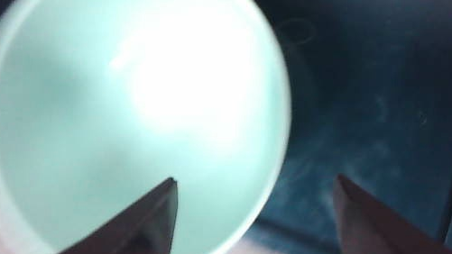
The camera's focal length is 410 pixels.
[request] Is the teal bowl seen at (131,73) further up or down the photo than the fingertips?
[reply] up
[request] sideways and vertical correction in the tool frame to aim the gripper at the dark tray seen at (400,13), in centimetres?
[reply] right by 6.4 cm and up by 4.0 cm
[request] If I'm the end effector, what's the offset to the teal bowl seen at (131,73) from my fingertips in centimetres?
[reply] left by 6.1 cm, up by 0.8 cm and forward by 8.8 cm
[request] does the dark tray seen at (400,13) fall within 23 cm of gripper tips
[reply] yes
